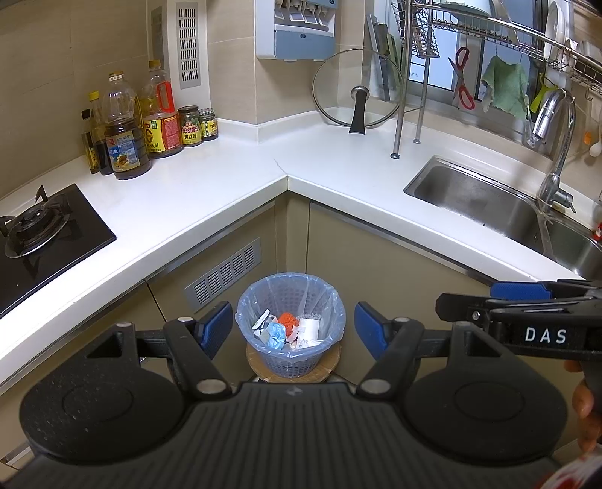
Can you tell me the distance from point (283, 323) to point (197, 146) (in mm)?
584

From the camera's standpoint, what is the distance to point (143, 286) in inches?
17.25

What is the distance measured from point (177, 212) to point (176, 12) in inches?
25.81

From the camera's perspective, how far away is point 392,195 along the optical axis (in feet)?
1.856

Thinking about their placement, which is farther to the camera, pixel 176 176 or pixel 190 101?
pixel 190 101

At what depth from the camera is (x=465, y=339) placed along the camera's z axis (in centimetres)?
7.7

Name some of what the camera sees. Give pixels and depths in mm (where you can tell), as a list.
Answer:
- steel sink (489,203): 732 mm
- white L-shaped counter (226,181): 609 mm
- small blue mesh trash basket (331,301)
- gas hob (45,233)
- glass lid (358,90)

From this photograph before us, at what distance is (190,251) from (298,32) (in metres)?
0.648

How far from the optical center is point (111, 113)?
538mm

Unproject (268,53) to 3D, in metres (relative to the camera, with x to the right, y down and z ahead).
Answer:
(-0.065, -0.489, 0.619)

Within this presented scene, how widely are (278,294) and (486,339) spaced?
2.190 feet

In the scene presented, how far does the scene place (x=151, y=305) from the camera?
46.6 cm

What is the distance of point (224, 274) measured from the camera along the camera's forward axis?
61.6cm

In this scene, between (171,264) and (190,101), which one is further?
(190,101)

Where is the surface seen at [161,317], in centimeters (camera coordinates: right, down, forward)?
(-26.2, 15.5, 49.6)

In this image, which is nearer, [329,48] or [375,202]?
[375,202]

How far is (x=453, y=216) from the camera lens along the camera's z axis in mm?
507

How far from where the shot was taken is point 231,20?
2.053 ft
